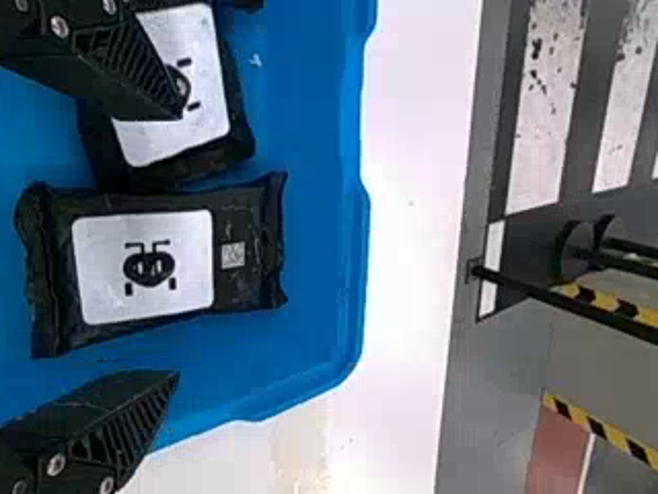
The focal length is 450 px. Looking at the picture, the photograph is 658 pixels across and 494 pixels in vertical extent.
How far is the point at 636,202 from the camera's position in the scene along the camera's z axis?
2.540m

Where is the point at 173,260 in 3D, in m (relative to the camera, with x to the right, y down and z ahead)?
(-0.080, 0.007, 0.233)

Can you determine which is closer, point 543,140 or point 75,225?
point 75,225

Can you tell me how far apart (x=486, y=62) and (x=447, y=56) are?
1.300m

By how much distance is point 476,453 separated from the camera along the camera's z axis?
2186mm

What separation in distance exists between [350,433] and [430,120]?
0.287 meters

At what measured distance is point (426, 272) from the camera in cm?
40.9

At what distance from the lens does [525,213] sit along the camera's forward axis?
73.82 inches

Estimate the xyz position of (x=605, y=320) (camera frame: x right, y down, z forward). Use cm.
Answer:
(85.7, 22.7, 134.6)

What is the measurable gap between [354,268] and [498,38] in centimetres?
153.1

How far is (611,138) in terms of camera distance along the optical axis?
84.74 inches

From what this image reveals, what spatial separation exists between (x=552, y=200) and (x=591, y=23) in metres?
0.741

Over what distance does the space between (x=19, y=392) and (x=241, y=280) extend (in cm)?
12.2

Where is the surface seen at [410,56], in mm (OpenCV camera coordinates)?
(61, -143, 331)

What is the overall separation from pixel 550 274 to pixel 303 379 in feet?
7.184

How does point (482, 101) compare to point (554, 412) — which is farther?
point (554, 412)

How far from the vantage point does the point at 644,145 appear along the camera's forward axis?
94.17 inches

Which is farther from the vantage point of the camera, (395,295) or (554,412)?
(554,412)

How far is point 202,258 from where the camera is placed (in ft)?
0.795

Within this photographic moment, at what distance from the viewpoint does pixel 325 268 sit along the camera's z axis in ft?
0.880

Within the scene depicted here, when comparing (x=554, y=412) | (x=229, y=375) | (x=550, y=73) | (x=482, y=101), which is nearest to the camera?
(x=229, y=375)

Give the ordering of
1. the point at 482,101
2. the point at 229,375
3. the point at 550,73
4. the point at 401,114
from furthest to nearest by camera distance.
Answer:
the point at 550,73, the point at 482,101, the point at 401,114, the point at 229,375

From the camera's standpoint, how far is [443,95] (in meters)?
0.361
